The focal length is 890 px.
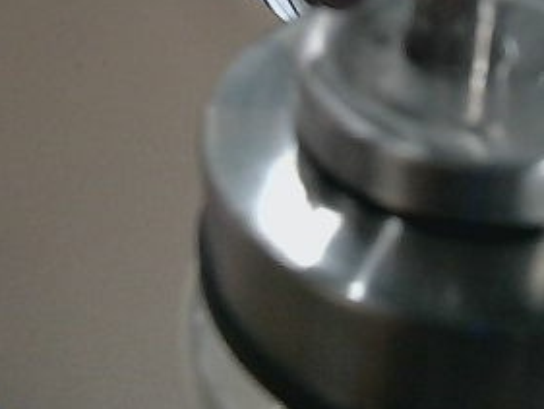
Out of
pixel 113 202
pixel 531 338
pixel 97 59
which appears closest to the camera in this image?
pixel 531 338

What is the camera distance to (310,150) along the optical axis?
0.523 ft

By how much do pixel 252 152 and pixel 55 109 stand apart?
12.39 inches

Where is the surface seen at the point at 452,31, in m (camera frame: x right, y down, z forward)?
(0.032, -0.030, 0.154)

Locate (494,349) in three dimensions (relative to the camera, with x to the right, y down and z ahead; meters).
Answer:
(0.036, 0.023, 0.147)

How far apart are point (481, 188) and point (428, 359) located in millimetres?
29

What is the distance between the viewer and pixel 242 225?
0.158 meters

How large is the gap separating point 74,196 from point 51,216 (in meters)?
0.019

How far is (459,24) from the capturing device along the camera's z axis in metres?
0.153

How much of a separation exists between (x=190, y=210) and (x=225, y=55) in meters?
0.151

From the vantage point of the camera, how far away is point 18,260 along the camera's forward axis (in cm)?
39.1

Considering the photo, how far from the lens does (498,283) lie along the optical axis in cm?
14.8

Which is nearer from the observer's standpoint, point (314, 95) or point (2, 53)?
point (314, 95)

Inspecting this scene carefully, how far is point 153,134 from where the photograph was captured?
496 millimetres

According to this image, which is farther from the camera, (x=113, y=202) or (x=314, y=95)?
(x=113, y=202)

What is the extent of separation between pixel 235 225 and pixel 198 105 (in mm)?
385

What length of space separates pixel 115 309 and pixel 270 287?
10.30 inches

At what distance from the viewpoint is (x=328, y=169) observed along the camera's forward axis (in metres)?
0.158

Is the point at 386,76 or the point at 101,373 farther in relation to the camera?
the point at 101,373

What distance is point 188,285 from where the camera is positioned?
0.443 m

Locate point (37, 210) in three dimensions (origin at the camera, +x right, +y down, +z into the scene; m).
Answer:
(-0.105, 0.002, 0.414)

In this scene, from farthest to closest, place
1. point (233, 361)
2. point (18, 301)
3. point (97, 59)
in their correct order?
point (97, 59) > point (18, 301) > point (233, 361)

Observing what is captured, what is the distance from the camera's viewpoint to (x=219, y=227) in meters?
0.164
